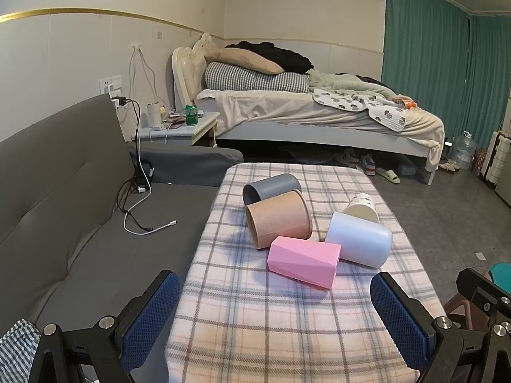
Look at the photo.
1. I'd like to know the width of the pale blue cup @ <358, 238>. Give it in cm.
approx. 6.9 cm
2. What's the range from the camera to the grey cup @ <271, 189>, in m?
approx. 0.431 m
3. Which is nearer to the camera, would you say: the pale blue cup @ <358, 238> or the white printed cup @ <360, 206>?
the pale blue cup
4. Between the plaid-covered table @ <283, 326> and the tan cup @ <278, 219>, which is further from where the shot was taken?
the tan cup
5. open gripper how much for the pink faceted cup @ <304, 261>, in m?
approx. 0.059 m
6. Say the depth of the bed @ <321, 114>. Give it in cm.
approx. 152.3 cm
